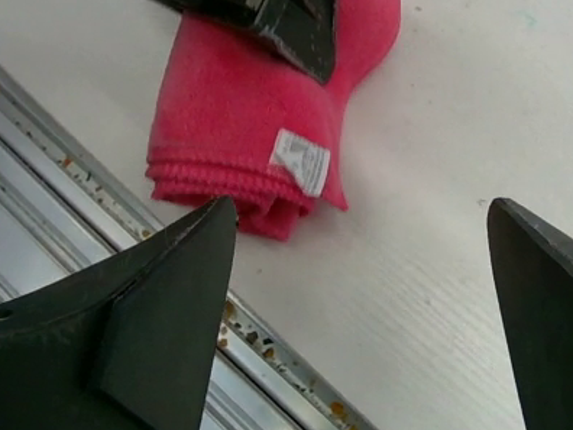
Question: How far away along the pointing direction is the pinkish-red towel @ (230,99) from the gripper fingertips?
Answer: approximately 7.6 cm

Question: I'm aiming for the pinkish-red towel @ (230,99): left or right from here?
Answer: left

